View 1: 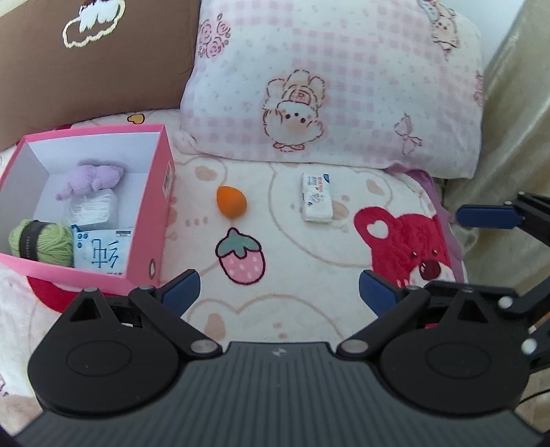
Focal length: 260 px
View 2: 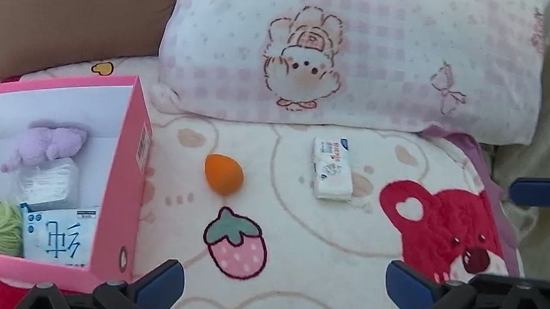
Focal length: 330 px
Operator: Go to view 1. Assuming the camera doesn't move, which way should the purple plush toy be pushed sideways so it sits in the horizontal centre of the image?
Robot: right
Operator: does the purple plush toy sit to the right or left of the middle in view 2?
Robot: left
